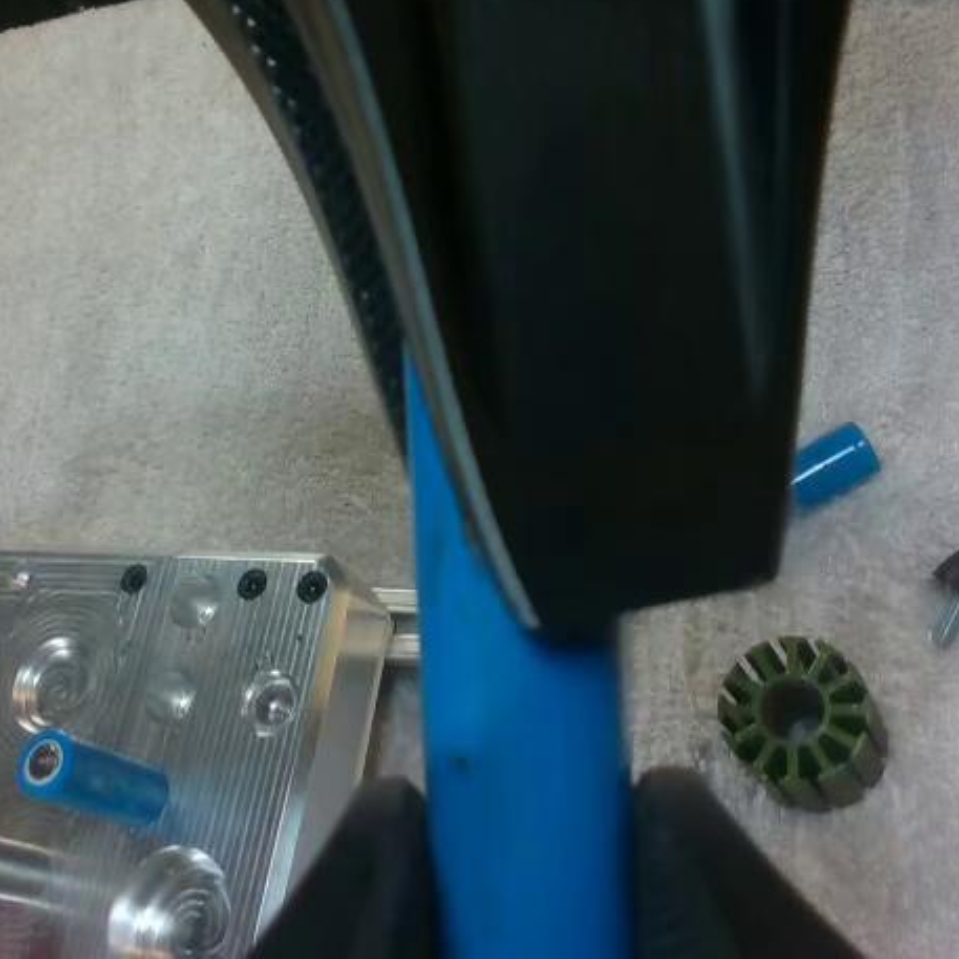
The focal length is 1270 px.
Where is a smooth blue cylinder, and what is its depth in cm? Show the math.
Location: (87, 779)
Edges: (80, 811), (105, 749)
Span in pixels = √((105 − 80)² + (811 − 749)²) = 67 px
True span ≈ 1.8 cm
Depth = focal length × true span ÷ span in pixels = 1270 × 1.8 ÷ 67 = 34.1 cm
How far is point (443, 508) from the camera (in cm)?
8.8
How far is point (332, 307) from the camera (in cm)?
51.9
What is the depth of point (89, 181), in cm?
60.9
